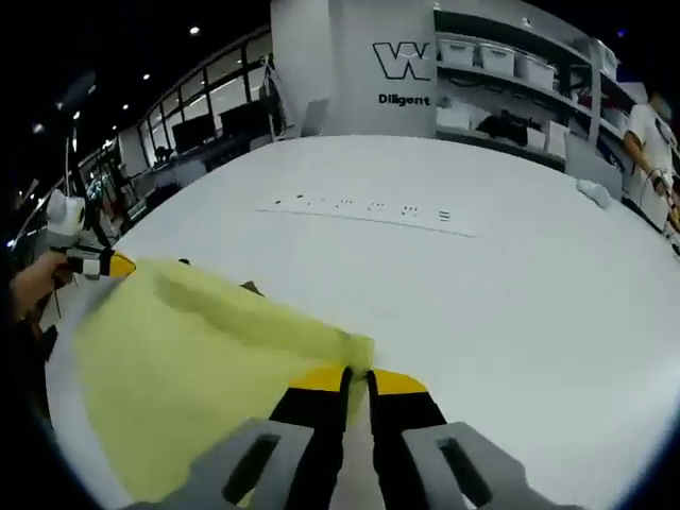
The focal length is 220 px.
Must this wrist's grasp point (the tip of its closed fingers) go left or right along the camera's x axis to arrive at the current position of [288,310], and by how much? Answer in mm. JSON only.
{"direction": "left", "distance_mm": 55}

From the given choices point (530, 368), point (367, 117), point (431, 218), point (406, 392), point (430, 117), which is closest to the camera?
point (406, 392)

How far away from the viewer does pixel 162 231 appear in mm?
309

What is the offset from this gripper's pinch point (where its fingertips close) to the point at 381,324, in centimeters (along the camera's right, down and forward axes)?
(0.9, -1.6, 1.8)

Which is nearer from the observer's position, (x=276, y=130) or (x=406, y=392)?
(x=406, y=392)

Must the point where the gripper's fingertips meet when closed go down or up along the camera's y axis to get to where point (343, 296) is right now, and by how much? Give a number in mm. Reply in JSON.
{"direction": "up", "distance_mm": 32}

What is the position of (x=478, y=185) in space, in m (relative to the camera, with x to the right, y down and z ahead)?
(0.218, -0.137, 0.323)

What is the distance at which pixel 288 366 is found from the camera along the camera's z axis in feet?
0.418

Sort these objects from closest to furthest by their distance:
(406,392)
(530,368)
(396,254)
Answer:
(406,392)
(530,368)
(396,254)

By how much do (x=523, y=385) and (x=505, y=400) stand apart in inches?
0.70

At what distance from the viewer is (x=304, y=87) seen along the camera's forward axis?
1.662 metres

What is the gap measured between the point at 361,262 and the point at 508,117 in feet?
8.277

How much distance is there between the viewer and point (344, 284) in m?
0.177

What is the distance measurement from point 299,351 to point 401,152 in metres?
0.517

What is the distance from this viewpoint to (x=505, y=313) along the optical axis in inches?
5.44

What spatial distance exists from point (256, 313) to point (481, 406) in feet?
0.526

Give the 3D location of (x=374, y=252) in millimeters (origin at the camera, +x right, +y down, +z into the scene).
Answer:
(21, -12, 204)

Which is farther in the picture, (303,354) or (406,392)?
(303,354)

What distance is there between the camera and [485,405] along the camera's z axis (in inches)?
3.67

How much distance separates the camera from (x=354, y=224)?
0.244 m

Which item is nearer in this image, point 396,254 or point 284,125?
point 396,254

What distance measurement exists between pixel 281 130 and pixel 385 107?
1115mm

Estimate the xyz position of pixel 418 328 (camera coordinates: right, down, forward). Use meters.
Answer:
(0.044, 0.042, 0.140)

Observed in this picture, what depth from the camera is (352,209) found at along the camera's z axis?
27.0cm

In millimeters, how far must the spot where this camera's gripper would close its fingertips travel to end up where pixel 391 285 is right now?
62

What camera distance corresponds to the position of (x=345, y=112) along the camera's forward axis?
2016 millimetres

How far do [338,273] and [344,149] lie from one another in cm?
48.8
